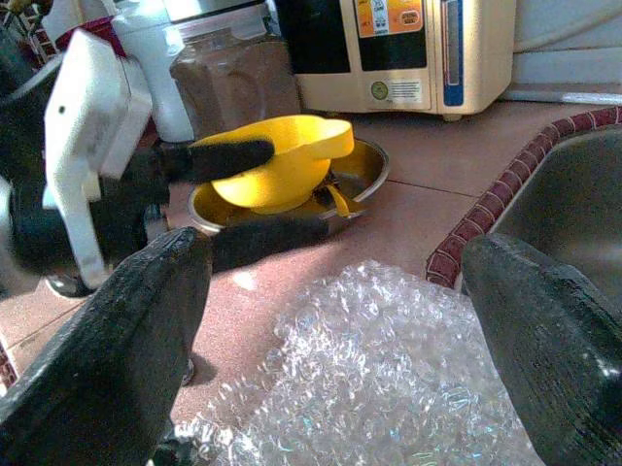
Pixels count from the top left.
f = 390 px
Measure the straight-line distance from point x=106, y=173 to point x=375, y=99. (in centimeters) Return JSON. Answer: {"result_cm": 31.5}
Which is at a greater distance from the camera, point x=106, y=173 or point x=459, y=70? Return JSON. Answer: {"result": "point x=459, y=70"}
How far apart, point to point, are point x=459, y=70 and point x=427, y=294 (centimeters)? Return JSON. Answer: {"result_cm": 26.4}
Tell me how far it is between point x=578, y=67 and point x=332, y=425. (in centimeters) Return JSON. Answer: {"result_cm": 46.5}
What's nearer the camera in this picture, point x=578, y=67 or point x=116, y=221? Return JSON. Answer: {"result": "point x=116, y=221"}
